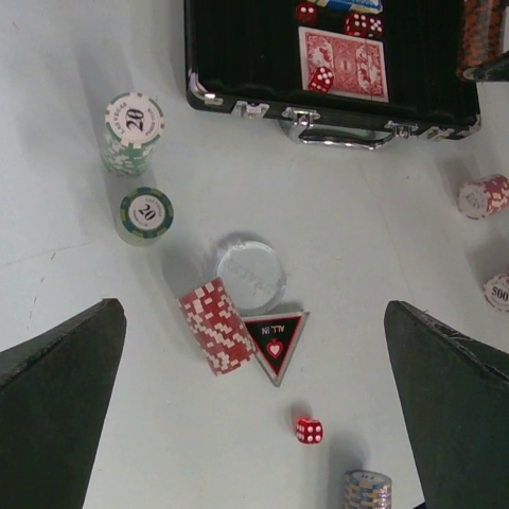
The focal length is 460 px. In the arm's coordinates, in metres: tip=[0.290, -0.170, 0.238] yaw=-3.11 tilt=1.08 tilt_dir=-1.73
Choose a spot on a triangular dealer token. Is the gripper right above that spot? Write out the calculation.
Triangular dealer token: pixel (275, 329)
Spot straight below the gripper: (158, 322)
Gap right in the picture ≈ 0.098 m
Gap up in the picture ≈ -0.006 m
Picture right, in the arm's axes = (cos(yaw), sin(yaw)) = (cos(-3.11), sin(-3.11)) = (-1.000, -0.032)
Picture up, in the arm's axes = (-sin(yaw), cos(yaw)) = (0.032, -1.000)
Move = gap right * picture right + gap up * picture up = 0.098 * (-1.000, -0.032) + (-0.006) * (0.032, -1.000) = (-0.098, 0.003) m
Target = tip + move = (0.290, -0.170) + (-0.098, 0.003) = (0.192, -0.167) m
Length of the move = sqrt((-0.098)^2 + 0.003^2) = 0.098 m
Lined up (within 0.02 m)? 0.098 >= 0.02, so no
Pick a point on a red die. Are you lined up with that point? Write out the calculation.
Red die: pixel (309, 428)
Spot straight below the gripper: (158, 322)
Gap right in the picture ≈ 0.125 m
Gap up in the picture ≈ -0.089 m
Picture right, in the arm's axes = (cos(yaw), sin(yaw)) = (cos(-3.11), sin(-3.11)) = (-1.000, -0.032)
Picture up, in the arm's axes = (-sin(yaw), cos(yaw)) = (0.032, -1.000)
Move = gap right * picture right + gap up * picture up = 0.125 * (-1.000, -0.032) + (-0.089) * (0.032, -1.000) = (-0.128, 0.085) m
Target = tip + move = (0.290, -0.170) + (-0.128, 0.085) = (0.162, -0.085) m
Length of the move = sqrt((-0.128)^2 + 0.085^2) = 0.154 m
Lined up (within 0.02 m)? 0.154 >= 0.02, so no
